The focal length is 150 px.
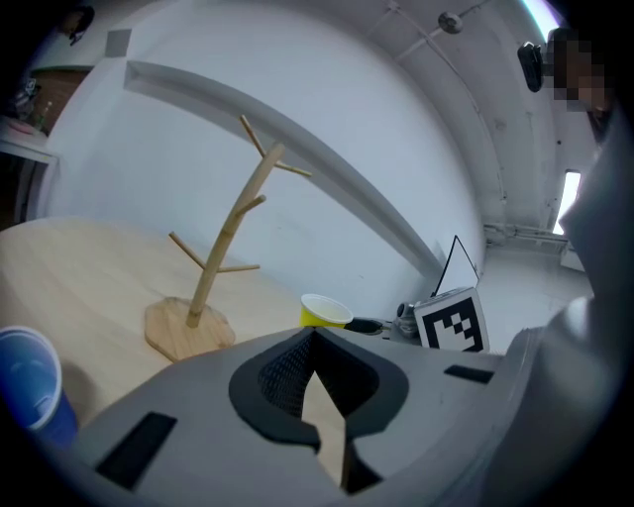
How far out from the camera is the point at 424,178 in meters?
1.01

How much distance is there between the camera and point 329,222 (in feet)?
3.00

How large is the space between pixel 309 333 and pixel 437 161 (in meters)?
1.78

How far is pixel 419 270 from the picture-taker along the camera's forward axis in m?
1.35

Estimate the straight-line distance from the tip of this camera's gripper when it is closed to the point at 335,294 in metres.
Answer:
0.95

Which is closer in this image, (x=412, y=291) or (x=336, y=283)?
(x=336, y=283)

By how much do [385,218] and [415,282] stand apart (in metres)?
0.83

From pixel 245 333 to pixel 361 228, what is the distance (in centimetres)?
92.5

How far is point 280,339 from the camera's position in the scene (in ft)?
0.28

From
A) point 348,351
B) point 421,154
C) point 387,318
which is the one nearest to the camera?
point 348,351

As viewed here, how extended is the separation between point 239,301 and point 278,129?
87.0 cm

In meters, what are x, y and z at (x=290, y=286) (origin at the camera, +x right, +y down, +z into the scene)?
(-0.144, 0.227, 0.883)

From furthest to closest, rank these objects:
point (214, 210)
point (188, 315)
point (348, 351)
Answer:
1. point (214, 210)
2. point (188, 315)
3. point (348, 351)

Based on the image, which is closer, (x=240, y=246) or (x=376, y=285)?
(x=240, y=246)

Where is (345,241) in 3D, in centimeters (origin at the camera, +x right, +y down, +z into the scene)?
(20.2, -5.4, 97.4)

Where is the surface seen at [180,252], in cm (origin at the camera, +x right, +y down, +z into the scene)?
(-47.9, 1.0, 43.2)

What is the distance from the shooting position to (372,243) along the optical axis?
106.2 cm

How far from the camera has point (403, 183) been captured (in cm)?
91.1

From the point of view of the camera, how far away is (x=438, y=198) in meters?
1.12

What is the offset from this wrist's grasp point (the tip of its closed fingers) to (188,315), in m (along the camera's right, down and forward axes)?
(-0.216, 0.056, 0.082)

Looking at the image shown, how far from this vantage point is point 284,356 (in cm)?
6.9

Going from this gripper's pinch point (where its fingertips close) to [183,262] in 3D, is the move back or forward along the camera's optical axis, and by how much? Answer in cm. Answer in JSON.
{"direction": "forward", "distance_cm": 27.2}

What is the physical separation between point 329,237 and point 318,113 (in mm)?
712

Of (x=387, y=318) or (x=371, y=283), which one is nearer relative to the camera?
(x=371, y=283)

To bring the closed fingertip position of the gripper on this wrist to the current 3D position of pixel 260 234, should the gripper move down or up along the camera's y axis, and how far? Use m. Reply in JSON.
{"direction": "up", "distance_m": 0.135}

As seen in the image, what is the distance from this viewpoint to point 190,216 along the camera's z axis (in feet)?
2.05

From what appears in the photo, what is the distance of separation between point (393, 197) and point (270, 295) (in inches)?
36.23
